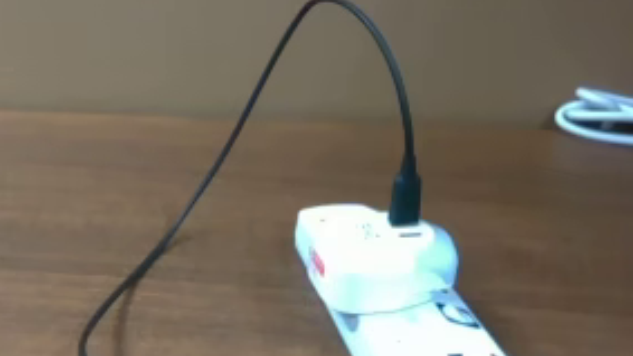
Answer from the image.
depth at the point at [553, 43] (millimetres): 665
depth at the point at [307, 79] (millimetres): 645
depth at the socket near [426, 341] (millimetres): 365
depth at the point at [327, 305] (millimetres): 421
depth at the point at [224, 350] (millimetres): 376
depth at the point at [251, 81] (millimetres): 637
